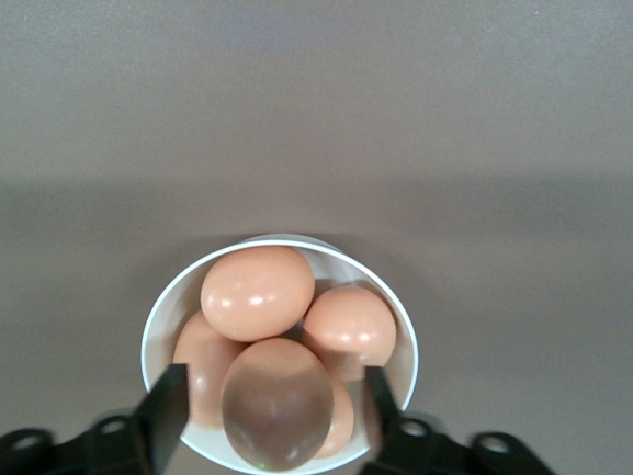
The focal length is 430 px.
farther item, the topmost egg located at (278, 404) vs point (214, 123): Point (214, 123).
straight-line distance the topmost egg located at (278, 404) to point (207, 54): 5.9 in.
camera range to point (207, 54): 7.3 in.
